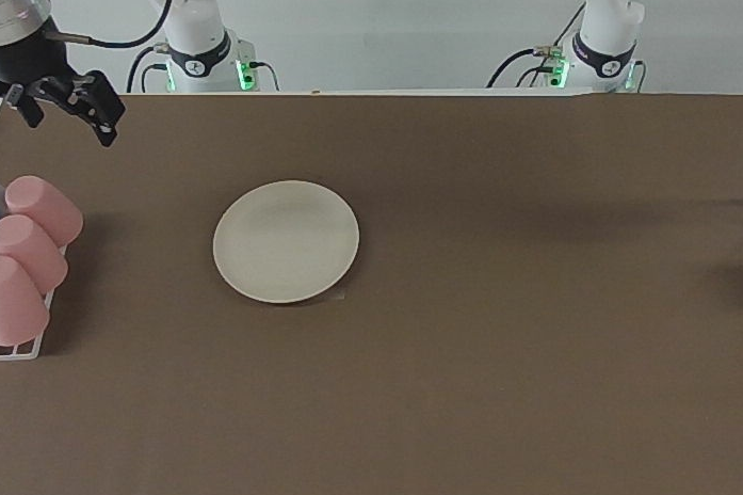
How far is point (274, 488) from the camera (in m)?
0.833
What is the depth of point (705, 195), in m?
1.112
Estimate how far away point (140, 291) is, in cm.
99.1
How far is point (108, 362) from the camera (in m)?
0.923
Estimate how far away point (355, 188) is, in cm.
111.5
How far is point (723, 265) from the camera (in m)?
1.038
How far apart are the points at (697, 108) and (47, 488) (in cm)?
122.0
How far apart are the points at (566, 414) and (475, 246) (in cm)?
29.1
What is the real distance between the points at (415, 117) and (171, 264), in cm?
50.3
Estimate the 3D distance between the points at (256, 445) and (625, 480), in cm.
48.2
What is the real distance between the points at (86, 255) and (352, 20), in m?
1.094
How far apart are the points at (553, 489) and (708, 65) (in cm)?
164.9
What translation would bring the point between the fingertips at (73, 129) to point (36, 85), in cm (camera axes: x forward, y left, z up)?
-8.0, -0.4, 3.3
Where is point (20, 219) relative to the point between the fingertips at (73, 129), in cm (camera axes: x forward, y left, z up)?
13.7, 13.9, -10.1
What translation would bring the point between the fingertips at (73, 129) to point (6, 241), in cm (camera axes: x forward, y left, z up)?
11.5, 14.5, -13.0
